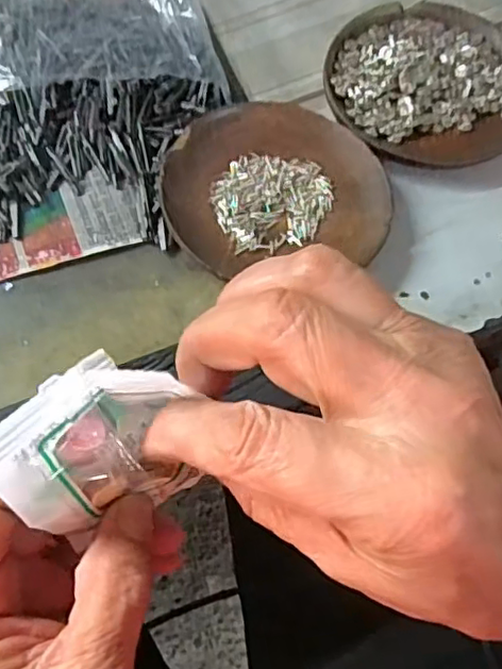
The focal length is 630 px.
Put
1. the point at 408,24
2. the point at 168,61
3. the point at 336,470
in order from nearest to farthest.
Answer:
the point at 336,470 → the point at 168,61 → the point at 408,24

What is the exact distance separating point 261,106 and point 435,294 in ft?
0.45

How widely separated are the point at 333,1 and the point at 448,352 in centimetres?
33.1

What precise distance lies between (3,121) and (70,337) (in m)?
0.13

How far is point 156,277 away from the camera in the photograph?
31.7 centimetres

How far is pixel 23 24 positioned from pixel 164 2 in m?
0.08

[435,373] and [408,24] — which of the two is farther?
[408,24]

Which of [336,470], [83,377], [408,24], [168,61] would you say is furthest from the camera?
[408,24]

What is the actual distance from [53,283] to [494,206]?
0.24m

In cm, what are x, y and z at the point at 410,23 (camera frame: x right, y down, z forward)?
(8.9, -18.0, 39.6)

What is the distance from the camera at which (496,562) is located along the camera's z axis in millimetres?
151

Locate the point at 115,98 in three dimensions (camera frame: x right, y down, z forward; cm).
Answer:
(-7.6, -12.8, 34.6)

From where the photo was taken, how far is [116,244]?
0.32 metres

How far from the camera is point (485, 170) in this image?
370mm

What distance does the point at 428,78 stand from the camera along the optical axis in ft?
1.22

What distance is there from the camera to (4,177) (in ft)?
1.05

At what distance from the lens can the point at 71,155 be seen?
0.34 m

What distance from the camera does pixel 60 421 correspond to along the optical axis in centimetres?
16.1

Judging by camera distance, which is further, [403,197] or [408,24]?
[408,24]

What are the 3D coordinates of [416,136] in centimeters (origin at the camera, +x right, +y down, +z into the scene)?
(8.7, -10.7, 36.7)

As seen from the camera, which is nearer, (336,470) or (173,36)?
(336,470)

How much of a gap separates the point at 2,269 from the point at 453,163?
0.817 feet

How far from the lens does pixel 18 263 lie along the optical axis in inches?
12.22
